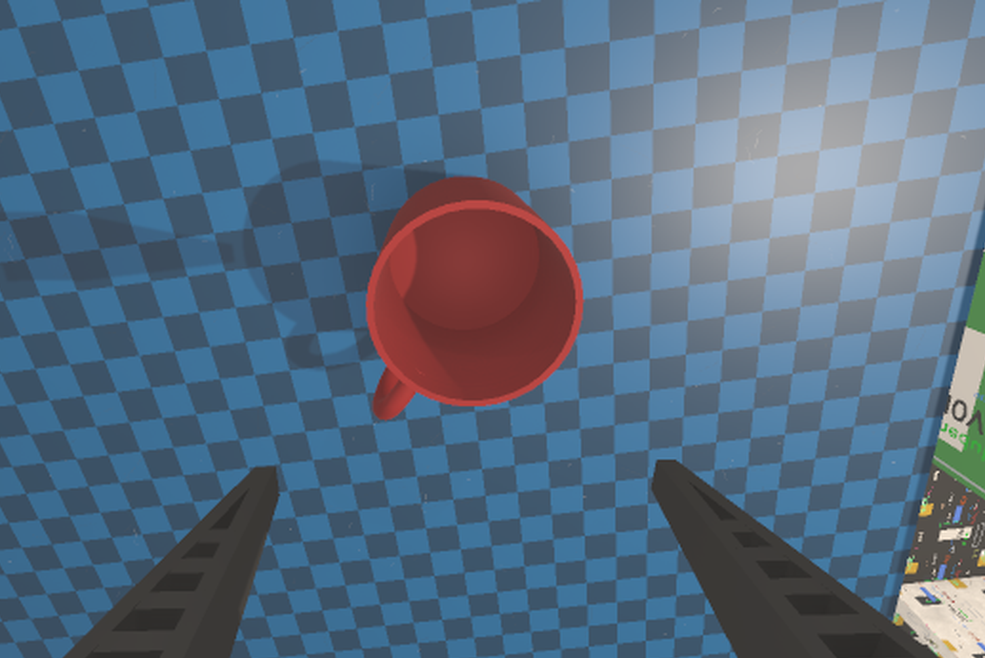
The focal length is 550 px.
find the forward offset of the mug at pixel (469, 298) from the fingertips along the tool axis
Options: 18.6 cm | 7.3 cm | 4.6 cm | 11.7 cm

18.6 cm

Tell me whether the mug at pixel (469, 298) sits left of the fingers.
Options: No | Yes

No

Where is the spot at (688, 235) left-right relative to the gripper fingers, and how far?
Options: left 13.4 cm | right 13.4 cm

right 13.4 cm

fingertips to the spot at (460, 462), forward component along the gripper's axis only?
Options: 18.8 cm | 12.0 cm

18.8 cm

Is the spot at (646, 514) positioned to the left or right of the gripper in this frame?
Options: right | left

right

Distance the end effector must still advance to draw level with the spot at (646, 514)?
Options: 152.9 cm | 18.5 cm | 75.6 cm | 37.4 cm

18.5 cm

